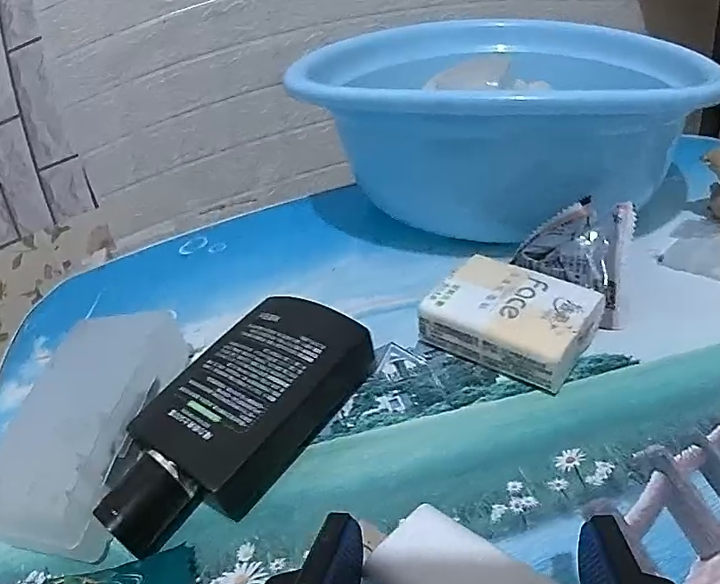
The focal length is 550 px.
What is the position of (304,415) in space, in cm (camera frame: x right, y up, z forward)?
(-2.0, -4.2, 18.7)

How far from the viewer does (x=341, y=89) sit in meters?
0.231

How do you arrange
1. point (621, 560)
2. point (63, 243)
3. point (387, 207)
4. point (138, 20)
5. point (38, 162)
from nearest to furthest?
point (621, 560), point (387, 207), point (138, 20), point (38, 162), point (63, 243)

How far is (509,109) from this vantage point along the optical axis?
0.196m

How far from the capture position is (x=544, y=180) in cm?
23.5

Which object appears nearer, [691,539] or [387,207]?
[691,539]

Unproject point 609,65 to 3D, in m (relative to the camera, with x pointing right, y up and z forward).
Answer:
(0.171, 0.174, 0.347)

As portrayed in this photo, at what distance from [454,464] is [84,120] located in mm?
743

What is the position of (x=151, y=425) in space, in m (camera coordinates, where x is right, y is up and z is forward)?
(-0.077, -0.045, 0.184)

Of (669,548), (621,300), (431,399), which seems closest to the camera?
(669,548)

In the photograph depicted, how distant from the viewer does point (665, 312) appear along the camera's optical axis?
0.221m

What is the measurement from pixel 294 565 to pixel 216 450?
45 mm

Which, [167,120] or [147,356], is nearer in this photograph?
[147,356]

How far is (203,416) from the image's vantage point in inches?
7.25

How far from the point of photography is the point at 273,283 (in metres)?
0.293

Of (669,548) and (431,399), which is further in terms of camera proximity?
(431,399)

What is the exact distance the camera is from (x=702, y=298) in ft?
0.736

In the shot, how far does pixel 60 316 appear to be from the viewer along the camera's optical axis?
1.055ft

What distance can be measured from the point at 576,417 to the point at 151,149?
2.406 feet

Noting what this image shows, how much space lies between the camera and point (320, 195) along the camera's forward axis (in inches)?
14.84

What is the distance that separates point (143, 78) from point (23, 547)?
2.199 feet

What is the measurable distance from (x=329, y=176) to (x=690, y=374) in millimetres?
721

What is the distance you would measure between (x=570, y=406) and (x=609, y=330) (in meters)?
0.049
